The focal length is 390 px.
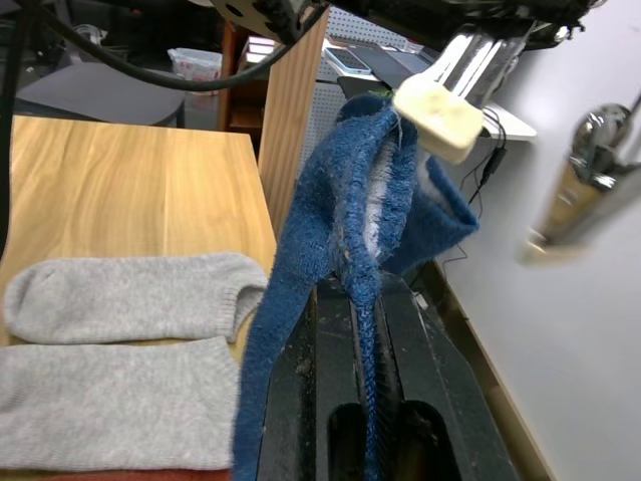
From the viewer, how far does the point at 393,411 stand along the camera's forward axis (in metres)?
0.063

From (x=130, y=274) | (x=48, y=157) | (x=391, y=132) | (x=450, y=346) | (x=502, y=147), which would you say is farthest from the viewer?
(x=502, y=147)

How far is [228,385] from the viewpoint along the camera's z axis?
250 millimetres

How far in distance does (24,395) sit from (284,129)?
0.319 metres

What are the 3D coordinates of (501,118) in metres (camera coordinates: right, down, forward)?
(0.415, -0.279, 0.890)

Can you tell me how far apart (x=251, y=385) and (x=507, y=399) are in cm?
105.3

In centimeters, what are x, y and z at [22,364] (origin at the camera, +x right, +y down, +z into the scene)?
(-17.8, 7.4, 23.1)

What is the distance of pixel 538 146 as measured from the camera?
0.886 m

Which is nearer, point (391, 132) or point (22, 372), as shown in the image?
point (391, 132)

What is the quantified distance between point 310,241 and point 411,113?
0.156ft

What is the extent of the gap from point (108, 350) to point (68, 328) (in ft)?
0.100

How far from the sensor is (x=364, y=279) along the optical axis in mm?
82

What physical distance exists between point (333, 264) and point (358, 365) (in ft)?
0.101

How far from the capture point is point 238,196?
0.418 meters

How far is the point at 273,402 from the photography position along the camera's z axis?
62 millimetres

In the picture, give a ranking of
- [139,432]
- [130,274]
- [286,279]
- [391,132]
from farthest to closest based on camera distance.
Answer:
[130,274], [139,432], [286,279], [391,132]

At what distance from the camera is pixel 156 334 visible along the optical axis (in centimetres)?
26.9

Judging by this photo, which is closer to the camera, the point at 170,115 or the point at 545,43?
the point at 545,43

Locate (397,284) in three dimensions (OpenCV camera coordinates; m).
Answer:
(0.017, 0.009, 0.084)

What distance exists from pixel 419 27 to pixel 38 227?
1.127ft

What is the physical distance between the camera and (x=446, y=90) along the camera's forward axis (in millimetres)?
109

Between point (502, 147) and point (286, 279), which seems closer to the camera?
point (286, 279)

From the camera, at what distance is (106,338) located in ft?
0.845
